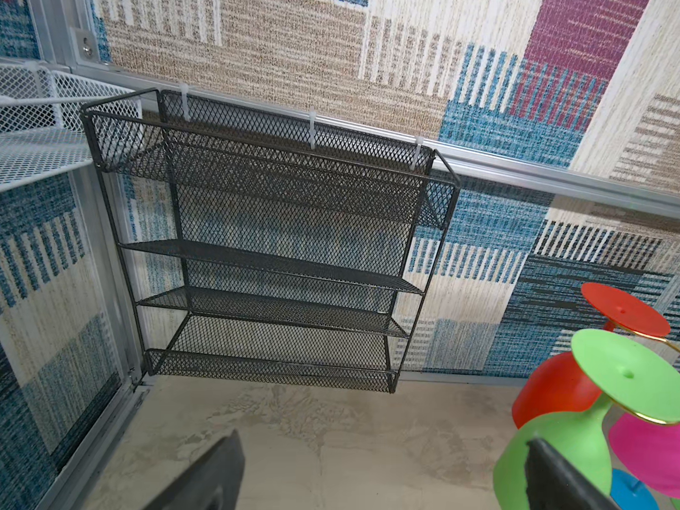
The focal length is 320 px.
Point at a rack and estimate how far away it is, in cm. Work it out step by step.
Location: (323, 278)
Opposite edges: (112, 228), (440, 253)
Apparent size = √((440 - 112)² + (253 - 228)²) = 329 px
Physical size ≈ 47.3 cm
Distance = focal length · physical size / apparent size = 320 · 47.3 / 329 = 46.0 cm
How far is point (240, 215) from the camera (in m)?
0.46
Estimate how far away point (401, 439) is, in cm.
49.2
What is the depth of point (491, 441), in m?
0.52
